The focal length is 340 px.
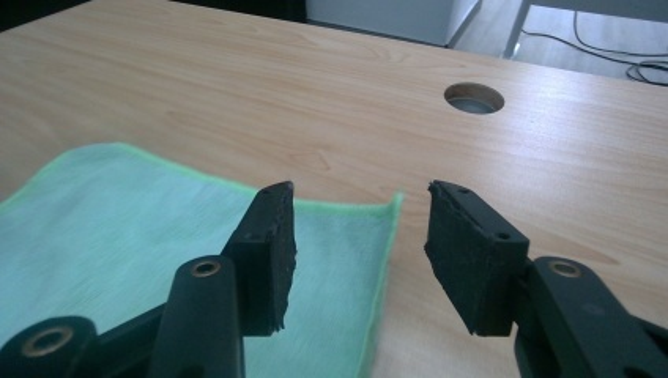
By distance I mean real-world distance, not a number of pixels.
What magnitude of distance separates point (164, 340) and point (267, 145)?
21.5 centimetres

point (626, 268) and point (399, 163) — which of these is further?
point (399, 163)

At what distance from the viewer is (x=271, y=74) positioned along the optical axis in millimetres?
332

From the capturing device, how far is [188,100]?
0.997ft

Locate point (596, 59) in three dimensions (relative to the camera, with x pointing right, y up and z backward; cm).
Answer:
(123.4, 60.8, -159.5)

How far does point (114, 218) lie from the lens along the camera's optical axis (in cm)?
21.2

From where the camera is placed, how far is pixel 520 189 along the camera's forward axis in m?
0.220

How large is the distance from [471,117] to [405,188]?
0.101 metres

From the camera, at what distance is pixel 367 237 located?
19.8 centimetres

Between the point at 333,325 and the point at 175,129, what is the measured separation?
0.202 meters

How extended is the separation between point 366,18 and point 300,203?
1.639 metres

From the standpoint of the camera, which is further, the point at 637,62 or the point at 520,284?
the point at 637,62

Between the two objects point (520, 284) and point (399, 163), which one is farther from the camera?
point (399, 163)

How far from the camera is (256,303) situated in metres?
0.073

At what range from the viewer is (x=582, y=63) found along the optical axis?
1577 mm

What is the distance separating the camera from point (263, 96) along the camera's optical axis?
0.997ft

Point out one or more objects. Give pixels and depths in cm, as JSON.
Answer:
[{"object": "cloth", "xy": [142, 229], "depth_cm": 20.5}]

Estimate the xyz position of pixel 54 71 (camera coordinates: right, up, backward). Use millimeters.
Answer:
(-285, 119, -347)
